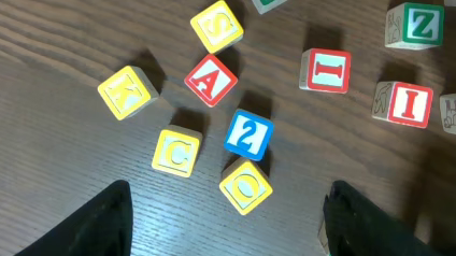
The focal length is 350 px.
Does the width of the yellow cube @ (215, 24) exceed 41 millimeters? no
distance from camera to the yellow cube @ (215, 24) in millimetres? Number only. 257
